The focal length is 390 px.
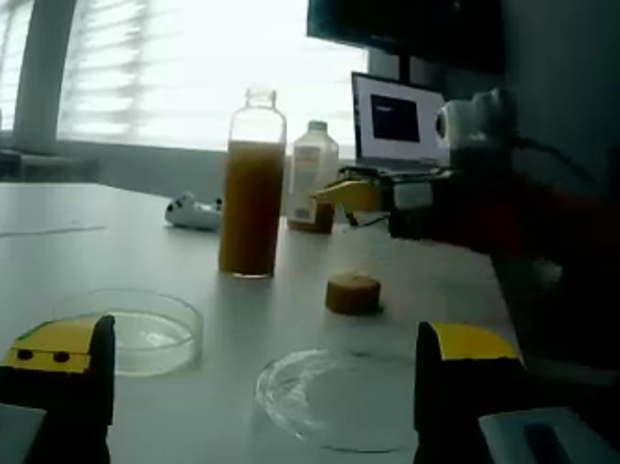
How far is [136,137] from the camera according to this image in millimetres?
1710

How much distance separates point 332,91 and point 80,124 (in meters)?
1.456

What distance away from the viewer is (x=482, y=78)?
1.117m

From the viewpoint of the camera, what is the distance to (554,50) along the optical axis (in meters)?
1.005

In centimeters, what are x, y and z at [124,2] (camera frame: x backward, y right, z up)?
(-168.0, -98.6, 122.1)

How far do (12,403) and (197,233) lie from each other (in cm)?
59.4

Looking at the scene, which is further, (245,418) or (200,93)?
(200,93)

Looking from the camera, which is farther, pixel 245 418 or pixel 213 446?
pixel 245 418

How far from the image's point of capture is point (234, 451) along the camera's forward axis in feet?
0.552

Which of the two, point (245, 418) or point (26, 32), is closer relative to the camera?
point (245, 418)

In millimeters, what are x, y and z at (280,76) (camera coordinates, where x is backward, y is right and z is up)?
(-1424, -107, 595)

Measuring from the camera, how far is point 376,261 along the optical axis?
57.3 centimetres

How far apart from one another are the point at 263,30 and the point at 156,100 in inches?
24.40

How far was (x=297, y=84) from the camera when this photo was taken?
1.402 meters

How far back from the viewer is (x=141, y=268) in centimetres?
41.6

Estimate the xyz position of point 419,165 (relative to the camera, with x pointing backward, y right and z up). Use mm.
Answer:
(-1067, 310, 178)

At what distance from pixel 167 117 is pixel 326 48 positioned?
0.789m

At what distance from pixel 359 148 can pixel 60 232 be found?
712 millimetres

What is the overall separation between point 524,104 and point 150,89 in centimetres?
158.9

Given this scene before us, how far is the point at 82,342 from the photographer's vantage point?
0.089 meters

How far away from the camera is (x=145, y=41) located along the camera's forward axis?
64.90 inches

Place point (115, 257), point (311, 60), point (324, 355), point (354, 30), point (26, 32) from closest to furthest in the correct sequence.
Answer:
1. point (324, 355)
2. point (115, 257)
3. point (354, 30)
4. point (311, 60)
5. point (26, 32)

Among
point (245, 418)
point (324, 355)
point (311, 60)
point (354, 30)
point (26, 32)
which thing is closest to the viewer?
point (245, 418)
